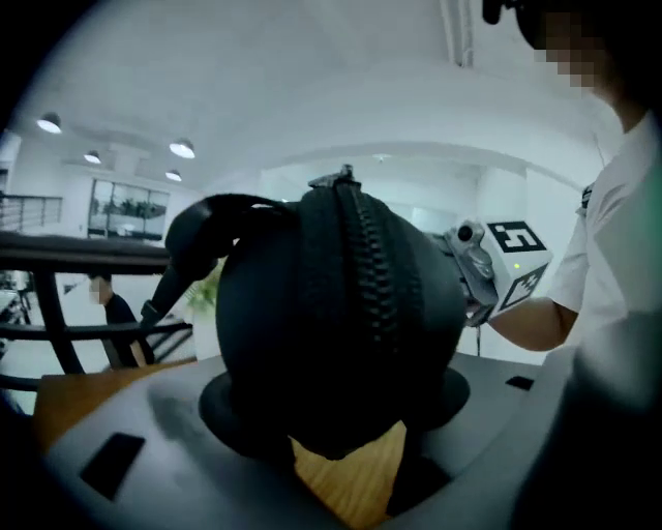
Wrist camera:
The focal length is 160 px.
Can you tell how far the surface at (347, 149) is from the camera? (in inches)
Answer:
Approx. 57.6 in.
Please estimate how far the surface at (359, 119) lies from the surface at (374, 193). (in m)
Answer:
Approx. 1.747 m.
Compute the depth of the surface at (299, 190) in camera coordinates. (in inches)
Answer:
Approx. 145.6 in.
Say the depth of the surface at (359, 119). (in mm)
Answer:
Approx. 1224 mm.
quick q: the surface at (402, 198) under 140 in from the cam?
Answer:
Yes.
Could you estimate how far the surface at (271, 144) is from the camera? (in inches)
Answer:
Approx. 75.0 in.
